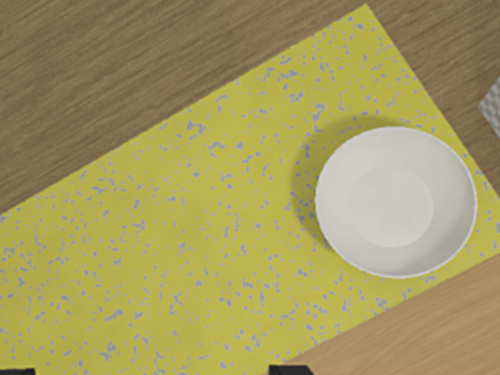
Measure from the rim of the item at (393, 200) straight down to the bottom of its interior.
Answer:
1.2 in
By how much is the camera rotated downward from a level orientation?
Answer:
76 deg
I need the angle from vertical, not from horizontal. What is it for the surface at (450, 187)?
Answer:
44 deg
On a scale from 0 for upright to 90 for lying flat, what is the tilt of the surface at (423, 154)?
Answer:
43 deg
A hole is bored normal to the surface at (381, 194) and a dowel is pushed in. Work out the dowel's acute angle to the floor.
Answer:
90 deg
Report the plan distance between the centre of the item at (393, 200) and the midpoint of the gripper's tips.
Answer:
5.0 in
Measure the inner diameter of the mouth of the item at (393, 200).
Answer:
4.7 in
